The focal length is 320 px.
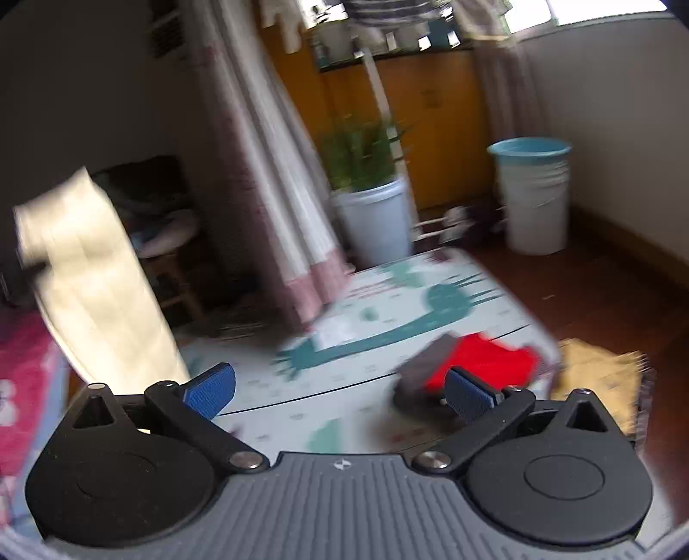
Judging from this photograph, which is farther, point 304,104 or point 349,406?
point 304,104

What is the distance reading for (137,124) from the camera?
1515 millimetres

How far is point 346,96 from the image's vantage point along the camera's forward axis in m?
1.364

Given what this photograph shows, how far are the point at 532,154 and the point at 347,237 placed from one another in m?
0.902

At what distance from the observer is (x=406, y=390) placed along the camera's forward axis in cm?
62.8

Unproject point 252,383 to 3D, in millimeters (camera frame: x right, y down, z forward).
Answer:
(-279, 305, 1002)

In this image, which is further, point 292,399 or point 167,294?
point 167,294

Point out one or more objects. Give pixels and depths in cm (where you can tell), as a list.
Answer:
- red garment [478,362]: 57.9 cm
- yellow knit cloth [598,370]: 36.5 cm
- striped curtain [275,194]: 91.7 cm
- potted plant [370,189]: 128.1 cm
- blurred pale cloth [94,293]
- dinosaur-print mat [387,310]: 115.2 cm

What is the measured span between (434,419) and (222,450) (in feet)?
1.895

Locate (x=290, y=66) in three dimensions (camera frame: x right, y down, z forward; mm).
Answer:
(-231, -1083, 1277)

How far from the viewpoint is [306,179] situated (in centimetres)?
112.4

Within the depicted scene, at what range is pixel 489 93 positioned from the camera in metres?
1.353

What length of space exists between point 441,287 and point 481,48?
4.317 feet

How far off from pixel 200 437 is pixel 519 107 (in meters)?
1.840

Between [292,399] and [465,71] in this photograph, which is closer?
[292,399]

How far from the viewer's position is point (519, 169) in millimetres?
1035

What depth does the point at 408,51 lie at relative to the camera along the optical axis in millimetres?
1262

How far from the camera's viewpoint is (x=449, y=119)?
145.1 centimetres
